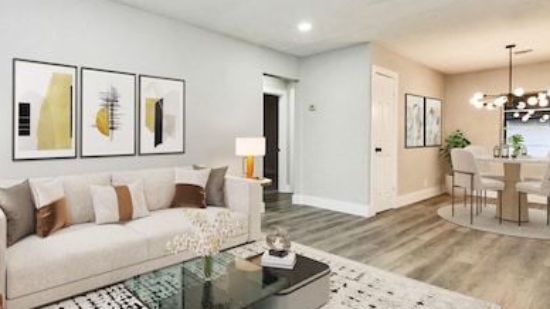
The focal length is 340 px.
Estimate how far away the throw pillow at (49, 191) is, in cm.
284.4
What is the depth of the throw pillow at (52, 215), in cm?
275.0
